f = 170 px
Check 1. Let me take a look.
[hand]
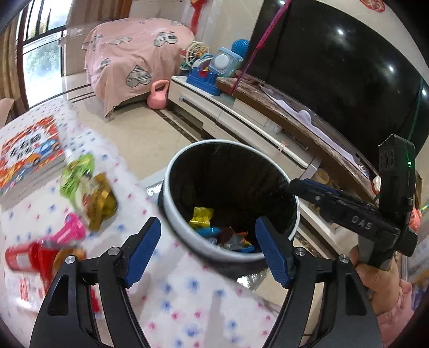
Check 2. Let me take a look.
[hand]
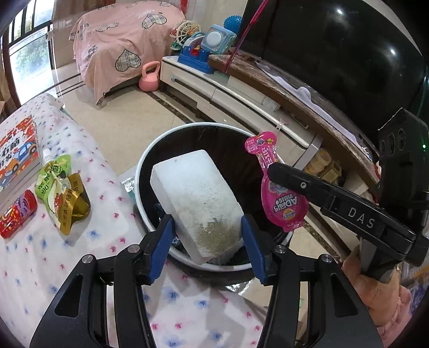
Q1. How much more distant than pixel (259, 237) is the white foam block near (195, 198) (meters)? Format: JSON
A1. {"result_m": 0.025}

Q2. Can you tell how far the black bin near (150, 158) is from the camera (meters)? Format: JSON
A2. {"result_m": 0.194}

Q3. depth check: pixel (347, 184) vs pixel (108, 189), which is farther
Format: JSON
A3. {"result": "pixel (347, 184)"}

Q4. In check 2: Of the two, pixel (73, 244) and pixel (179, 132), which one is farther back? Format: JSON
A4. {"result": "pixel (179, 132)"}

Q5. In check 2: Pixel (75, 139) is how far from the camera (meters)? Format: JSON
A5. {"result_m": 0.208}

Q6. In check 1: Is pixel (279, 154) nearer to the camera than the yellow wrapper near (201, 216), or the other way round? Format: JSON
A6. {"result": "yellow wrapper near (201, 216)"}

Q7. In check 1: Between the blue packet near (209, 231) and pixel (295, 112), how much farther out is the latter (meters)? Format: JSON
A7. {"result_m": 0.439}

